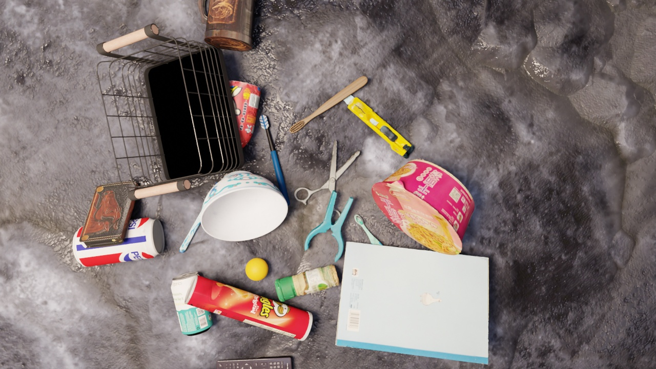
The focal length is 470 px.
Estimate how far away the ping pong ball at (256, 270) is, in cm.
83.5
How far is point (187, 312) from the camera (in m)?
0.797
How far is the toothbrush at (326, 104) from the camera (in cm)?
83.5
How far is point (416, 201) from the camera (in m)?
0.750
